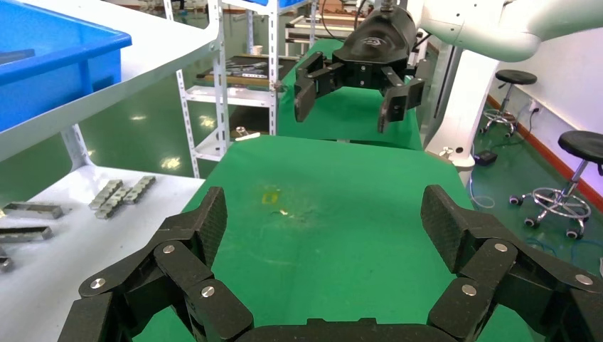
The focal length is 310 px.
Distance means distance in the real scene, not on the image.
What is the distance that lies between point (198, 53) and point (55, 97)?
336 mm

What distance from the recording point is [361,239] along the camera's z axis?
56.0 centimetres

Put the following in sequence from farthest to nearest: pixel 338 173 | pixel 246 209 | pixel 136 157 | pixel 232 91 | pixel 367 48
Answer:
1. pixel 136 157
2. pixel 232 91
3. pixel 338 173
4. pixel 246 209
5. pixel 367 48

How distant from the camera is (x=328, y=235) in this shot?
564 millimetres

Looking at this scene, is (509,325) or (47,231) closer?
(509,325)

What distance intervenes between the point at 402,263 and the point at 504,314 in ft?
0.51

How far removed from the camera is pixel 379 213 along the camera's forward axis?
0.62 meters

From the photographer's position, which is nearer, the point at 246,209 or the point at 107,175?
the point at 246,209

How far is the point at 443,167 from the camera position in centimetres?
78.9

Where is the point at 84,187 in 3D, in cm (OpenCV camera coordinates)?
(-57.5, 3.4, 81.2)

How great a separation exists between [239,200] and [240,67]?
4.889 feet

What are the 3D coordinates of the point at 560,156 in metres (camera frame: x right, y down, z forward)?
(2.210, -0.157, 2.620)

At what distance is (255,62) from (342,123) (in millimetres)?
747

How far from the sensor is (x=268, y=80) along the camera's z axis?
69.35 inches

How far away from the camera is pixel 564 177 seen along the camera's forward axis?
2.56 metres

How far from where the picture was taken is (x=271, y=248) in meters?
0.53

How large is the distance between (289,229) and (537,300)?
489 millimetres

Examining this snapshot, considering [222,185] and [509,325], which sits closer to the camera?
[509,325]

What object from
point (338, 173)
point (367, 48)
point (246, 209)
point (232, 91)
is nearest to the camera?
point (367, 48)

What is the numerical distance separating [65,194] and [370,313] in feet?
2.61

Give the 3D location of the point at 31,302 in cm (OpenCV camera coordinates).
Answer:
(-47.6, 22.4, 54.0)

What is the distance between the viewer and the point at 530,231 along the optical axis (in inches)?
78.36

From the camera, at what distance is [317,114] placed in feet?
5.57
